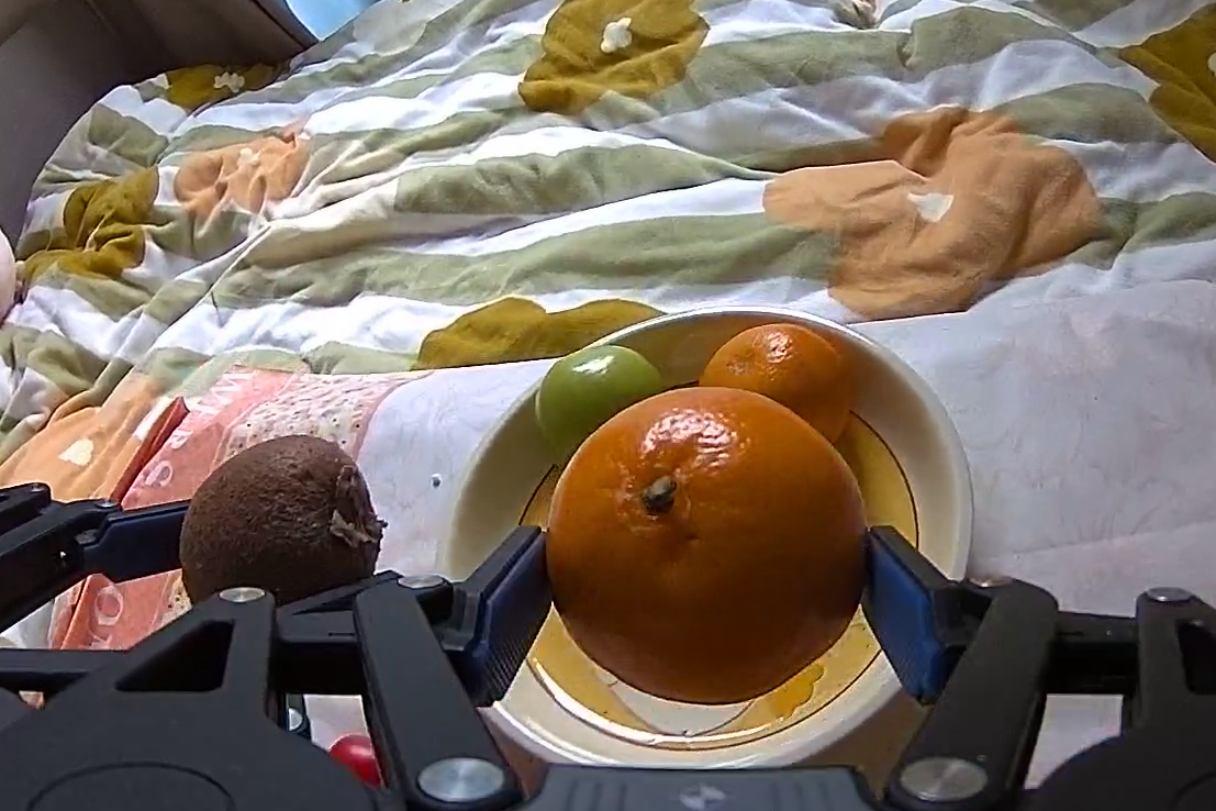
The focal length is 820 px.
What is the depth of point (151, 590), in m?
0.371
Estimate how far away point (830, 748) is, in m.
0.248
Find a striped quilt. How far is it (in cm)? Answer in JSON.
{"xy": [1001, 91], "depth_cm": 71.3}
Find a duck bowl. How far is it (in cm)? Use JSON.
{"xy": [567, 711], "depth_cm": 27.0}
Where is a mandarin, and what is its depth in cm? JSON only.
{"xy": [707, 523], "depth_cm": 11.9}
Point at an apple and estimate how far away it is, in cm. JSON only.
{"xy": [586, 389], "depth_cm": 31.5}
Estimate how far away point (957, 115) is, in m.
0.726
